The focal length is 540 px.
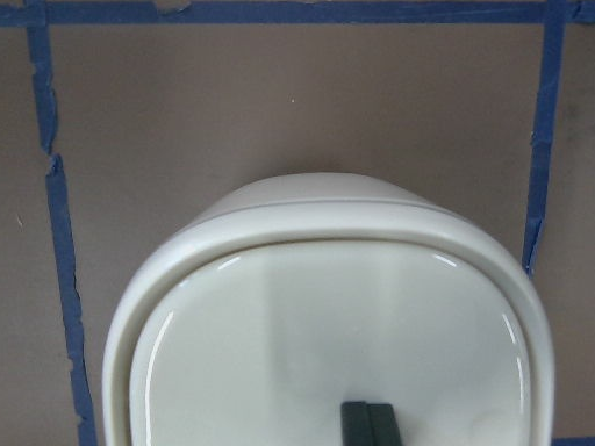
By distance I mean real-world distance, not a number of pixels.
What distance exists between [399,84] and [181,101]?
105 millimetres

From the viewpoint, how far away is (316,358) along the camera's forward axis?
148 mm

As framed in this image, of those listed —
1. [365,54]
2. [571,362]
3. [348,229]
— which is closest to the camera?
[348,229]

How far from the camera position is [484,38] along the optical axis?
25.7 centimetres

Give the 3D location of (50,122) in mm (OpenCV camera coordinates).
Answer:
(-118, -48, 266)

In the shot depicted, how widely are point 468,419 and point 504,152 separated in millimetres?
160

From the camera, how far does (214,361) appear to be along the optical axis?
5.85 inches

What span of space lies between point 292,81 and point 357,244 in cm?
14.2

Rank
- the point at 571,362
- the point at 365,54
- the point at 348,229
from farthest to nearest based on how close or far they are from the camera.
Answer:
the point at 571,362 > the point at 365,54 > the point at 348,229

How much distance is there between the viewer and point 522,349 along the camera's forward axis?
0.147 meters

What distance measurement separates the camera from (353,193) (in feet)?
0.733

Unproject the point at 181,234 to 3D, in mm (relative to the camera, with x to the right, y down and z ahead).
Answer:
(-31, 3, 148)

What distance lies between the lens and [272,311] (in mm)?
145

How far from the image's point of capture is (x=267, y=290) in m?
0.144

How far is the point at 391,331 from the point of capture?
0.146 metres

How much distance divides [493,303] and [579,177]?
0.540 ft

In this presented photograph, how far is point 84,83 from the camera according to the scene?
0.262 metres

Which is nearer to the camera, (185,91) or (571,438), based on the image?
(185,91)

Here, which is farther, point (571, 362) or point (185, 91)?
point (571, 362)

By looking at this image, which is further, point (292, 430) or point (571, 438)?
point (571, 438)

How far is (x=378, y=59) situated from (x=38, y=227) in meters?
0.188

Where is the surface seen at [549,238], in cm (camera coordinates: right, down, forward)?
(13.4, 0.8, 27.9)
